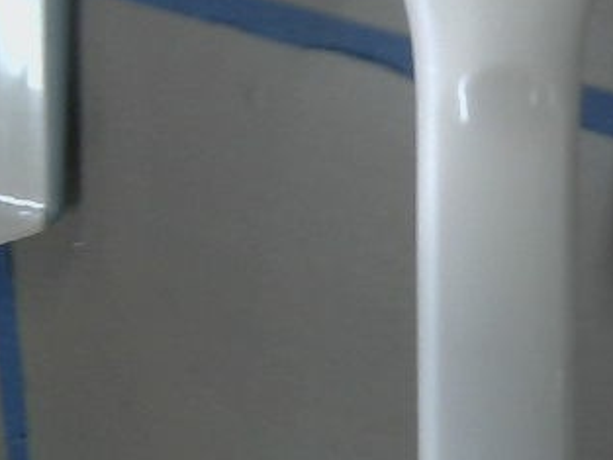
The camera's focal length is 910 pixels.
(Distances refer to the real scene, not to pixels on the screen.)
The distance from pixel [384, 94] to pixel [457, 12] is 83 millimetres.
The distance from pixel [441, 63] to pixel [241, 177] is 116 millimetres.
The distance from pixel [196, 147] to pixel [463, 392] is 125 millimetres.
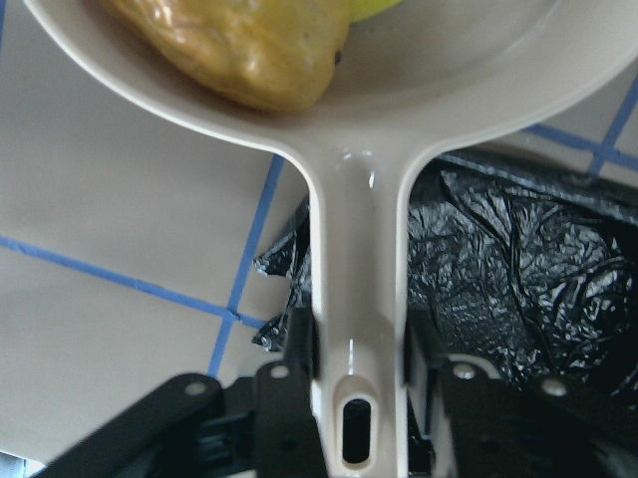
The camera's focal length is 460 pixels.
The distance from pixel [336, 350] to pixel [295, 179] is 238 millimetres.
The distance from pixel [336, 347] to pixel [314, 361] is 9 millimetres.
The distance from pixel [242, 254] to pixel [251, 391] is 286 millimetres.
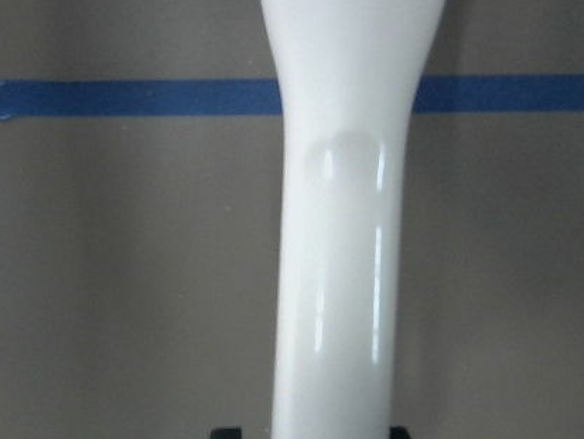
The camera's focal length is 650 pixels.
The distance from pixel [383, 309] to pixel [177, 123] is 81 millimetres.
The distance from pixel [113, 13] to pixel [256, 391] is 123 millimetres.
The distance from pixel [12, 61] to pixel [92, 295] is 72 millimetres.
